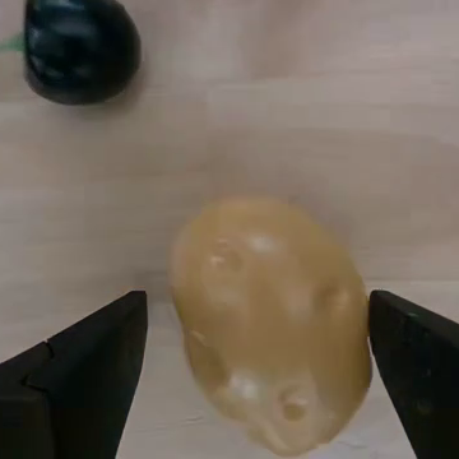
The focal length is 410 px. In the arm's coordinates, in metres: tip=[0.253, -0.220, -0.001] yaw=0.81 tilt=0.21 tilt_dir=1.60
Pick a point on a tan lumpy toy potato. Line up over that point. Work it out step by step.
Tan lumpy toy potato: at (270, 320)
Going straight down, the gripper lands at: (248, 306)
Offset right in the picture ≈ -0.002 m
Offset up in the picture ≈ 0.008 m (as if seen from straight overhead; perspective puts the point's pixel below the landing spot)
Picture right, in the arm's axes = (cos(yaw), sin(yaw)) = (cos(0.81), sin(0.81)) = (0.689, 0.724)
Picture up, in the arm's axes = (-sin(yaw), cos(yaw)) = (-0.724, 0.689)
Move = offset right · picture right + offset up · picture up = -0.002 · (0.689, 0.724) + 0.008 · (-0.724, 0.689) = (-0.007, 0.004) m
Goal = tip + move = (0.253, -0.220) + (-0.007, 0.004) = (0.246, -0.216) m
Distance to move = √((-0.007)² + 0.004²) = 0.008 m
Already lined up (within 0.02 m)? 0.008 < 0.02, so yes
